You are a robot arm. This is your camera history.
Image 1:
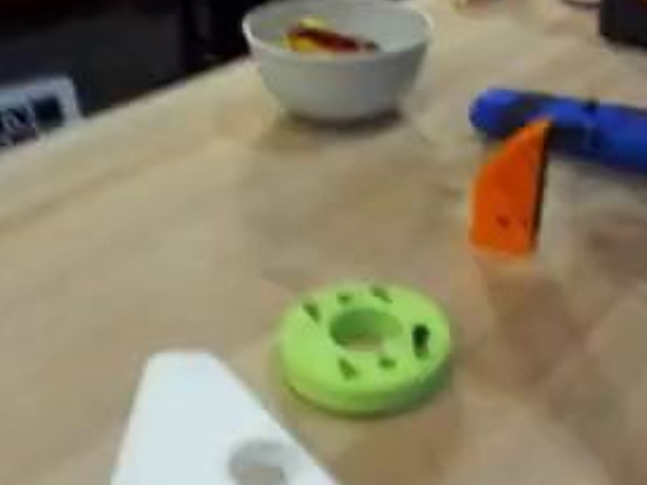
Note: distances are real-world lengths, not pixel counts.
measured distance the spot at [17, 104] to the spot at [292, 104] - 992 millimeters
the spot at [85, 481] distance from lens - 386 millimeters
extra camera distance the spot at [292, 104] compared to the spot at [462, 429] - 275 millimeters
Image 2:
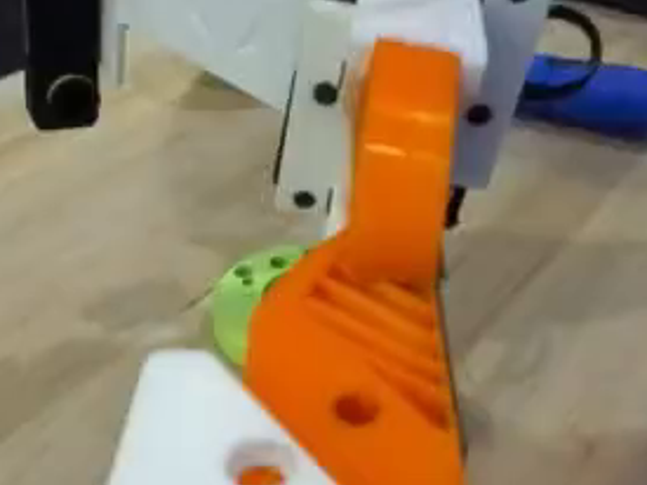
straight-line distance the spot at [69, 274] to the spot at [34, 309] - 32 millimeters
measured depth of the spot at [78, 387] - 408 millimeters
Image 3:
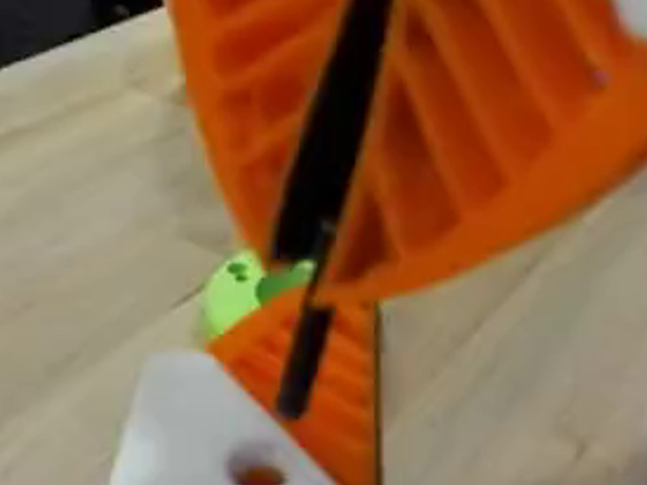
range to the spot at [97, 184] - 551 millimeters
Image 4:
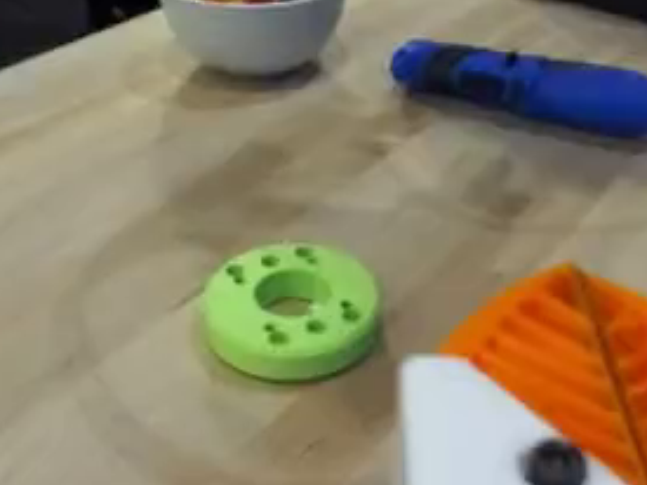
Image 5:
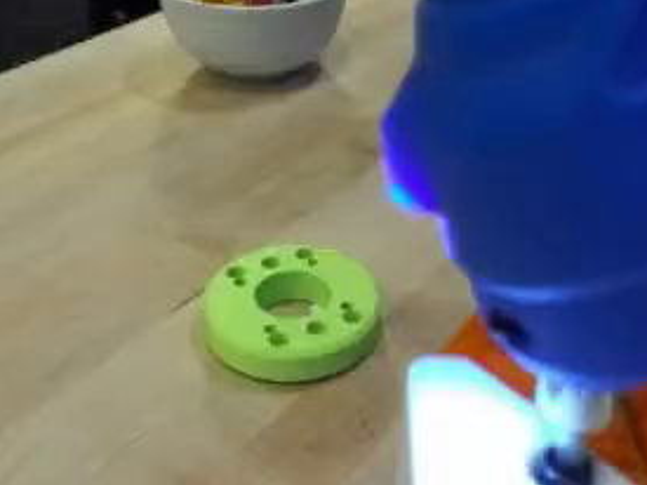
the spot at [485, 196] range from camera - 116 millimeters
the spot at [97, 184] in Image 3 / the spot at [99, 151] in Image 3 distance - 43 millimeters
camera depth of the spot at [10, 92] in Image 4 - 659 millimeters
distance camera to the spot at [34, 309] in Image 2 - 456 millimeters
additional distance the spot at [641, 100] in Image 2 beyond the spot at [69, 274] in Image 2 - 93 millimeters
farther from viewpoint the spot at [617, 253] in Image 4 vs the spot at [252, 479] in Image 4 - The spot at [617, 253] in Image 4
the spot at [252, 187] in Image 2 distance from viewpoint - 553 millimeters
